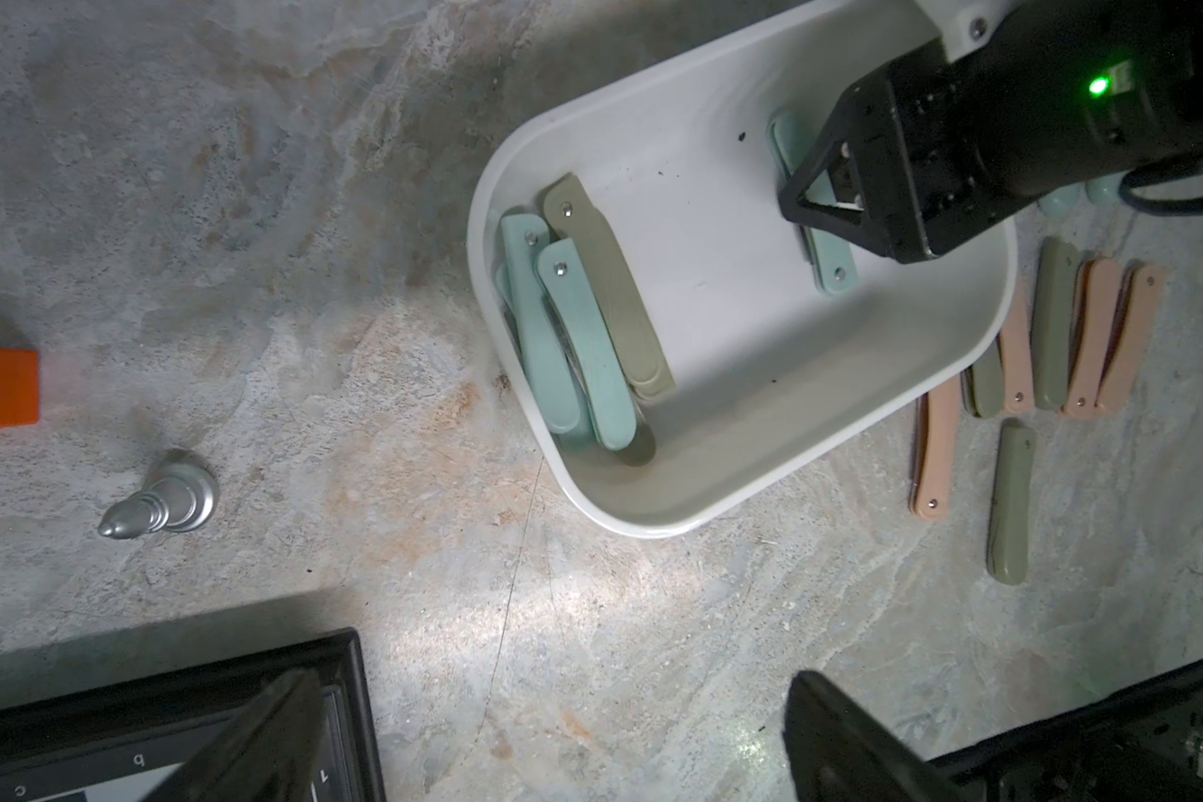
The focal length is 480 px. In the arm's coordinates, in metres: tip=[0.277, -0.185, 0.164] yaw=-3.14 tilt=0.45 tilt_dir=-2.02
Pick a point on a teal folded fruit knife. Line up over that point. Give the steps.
Teal folded fruit knife: at (835, 273)
Where the gripper would land: (487, 507)
Error right in the image ≈ 0.197 m
Error up in the image ≈ 0.117 m
Image right, in the arm's axes = (cos(yaw), sin(yaw)) = (cos(-3.14), sin(-3.14)) = (-1.000, -0.002)
Image up, in the arm's axes = (-sin(yaw), cos(yaw)) = (0.002, -1.000)
Move = error right × image right + error up × image up = 0.197 × (-1.000, -0.002) + 0.117 × (0.002, -1.000) = (-0.197, -0.117) m
Goal = tip + move = (0.277, -0.185) + (-0.197, -0.117) = (0.080, -0.302) m
Length of the move = √((-0.197)² + (-0.117)²) = 0.229 m
Lined up already (within 0.02 m)? 0.229 ≥ 0.02, so no
